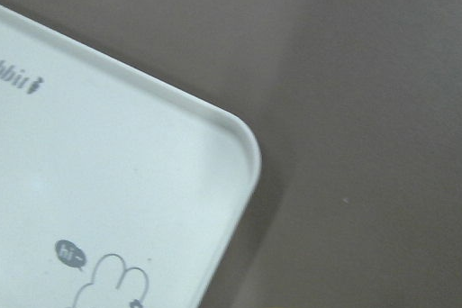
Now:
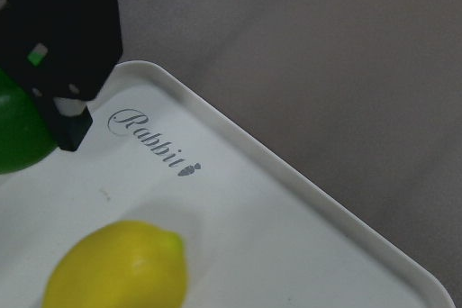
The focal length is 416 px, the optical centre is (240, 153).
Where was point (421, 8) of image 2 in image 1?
out of view
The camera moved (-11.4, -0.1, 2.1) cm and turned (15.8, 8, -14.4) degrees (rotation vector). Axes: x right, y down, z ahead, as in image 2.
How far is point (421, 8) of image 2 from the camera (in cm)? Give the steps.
In image 1: out of view, so can't triangulate
Depth by eye ≈ 35.8 cm
